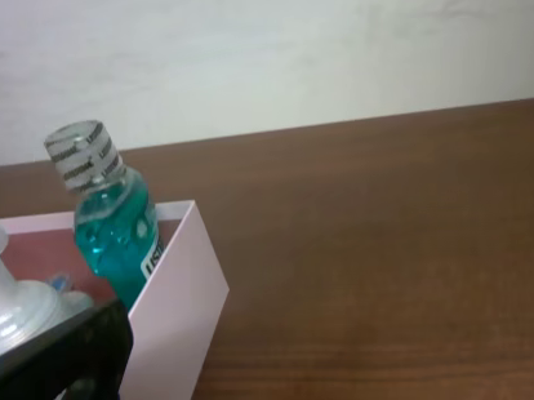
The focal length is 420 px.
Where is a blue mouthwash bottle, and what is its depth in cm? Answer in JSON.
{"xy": [115, 218], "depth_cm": 23.1}
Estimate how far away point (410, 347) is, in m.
0.278
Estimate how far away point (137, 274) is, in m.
0.243
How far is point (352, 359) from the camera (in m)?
0.277
